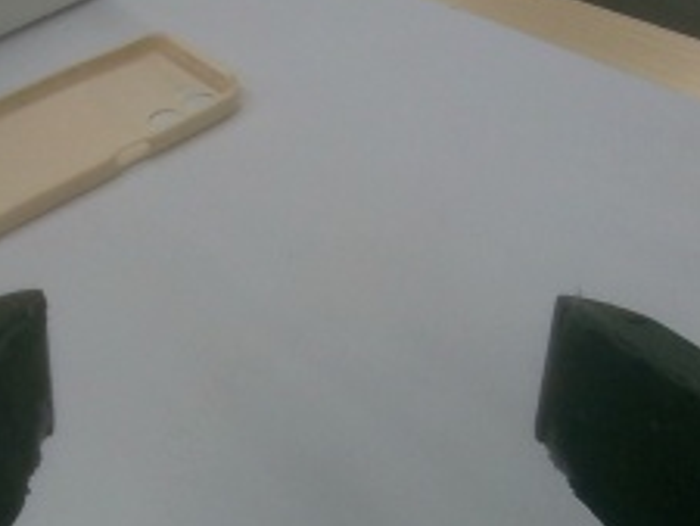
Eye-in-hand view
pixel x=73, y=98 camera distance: 333 mm.
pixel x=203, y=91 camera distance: 343 mm.
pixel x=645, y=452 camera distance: 83 mm.
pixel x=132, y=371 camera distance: 229 mm.
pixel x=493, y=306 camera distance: 263 mm.
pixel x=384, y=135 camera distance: 329 mm.
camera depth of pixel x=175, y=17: 394 mm.
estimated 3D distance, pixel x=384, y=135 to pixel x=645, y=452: 260 mm.
